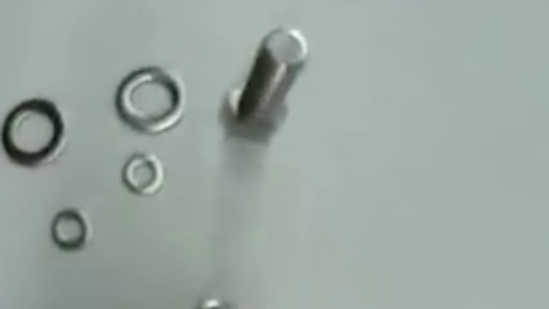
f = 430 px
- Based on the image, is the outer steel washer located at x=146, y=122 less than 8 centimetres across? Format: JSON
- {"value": true}
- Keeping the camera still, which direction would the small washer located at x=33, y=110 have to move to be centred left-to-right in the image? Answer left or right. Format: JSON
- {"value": "right"}
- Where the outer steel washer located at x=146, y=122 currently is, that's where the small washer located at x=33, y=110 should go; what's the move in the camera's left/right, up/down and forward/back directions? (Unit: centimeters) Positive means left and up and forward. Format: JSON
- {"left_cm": -6.0, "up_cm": -0.7, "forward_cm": 0.5}
